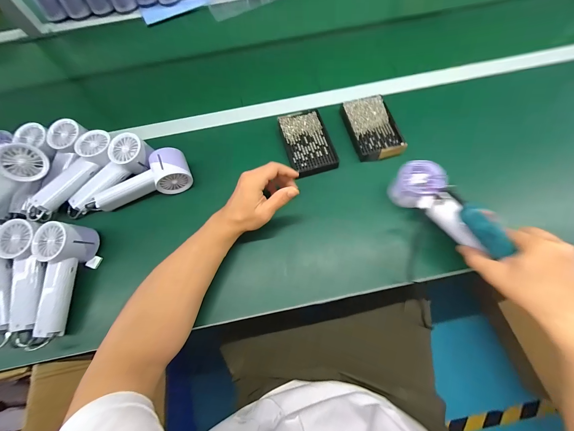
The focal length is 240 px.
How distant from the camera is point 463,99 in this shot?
2.029 ft

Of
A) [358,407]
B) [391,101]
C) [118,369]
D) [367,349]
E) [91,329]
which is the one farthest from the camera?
[391,101]

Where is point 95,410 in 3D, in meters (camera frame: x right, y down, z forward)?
(-0.199, 0.203, 0.255)

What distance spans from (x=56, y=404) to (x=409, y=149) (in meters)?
0.937

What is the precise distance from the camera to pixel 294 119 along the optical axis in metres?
0.509

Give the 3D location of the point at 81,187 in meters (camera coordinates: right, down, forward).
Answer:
(-0.382, -0.052, 0.455)

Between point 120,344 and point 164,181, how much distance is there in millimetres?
257

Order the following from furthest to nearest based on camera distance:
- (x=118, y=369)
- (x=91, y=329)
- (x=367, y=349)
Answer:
(x=367, y=349), (x=91, y=329), (x=118, y=369)

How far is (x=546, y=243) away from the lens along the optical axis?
0.305 metres

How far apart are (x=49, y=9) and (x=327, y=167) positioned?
877 millimetres

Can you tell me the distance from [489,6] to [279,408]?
4.275 feet

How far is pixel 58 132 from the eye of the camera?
0.474 metres

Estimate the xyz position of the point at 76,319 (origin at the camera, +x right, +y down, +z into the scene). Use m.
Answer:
(-0.346, 0.170, 0.400)

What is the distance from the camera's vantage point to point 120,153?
449 mm

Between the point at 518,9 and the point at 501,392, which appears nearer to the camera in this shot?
the point at 518,9

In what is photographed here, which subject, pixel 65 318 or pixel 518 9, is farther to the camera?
pixel 518 9

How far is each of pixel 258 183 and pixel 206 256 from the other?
13.2 cm

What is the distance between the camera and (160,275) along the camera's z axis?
1.132 feet

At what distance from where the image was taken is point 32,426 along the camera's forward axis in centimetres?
38.6

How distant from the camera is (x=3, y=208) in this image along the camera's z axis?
1.394 ft

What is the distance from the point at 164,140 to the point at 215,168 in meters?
0.119

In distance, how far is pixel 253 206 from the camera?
0.363 metres

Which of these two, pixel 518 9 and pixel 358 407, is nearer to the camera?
pixel 358 407
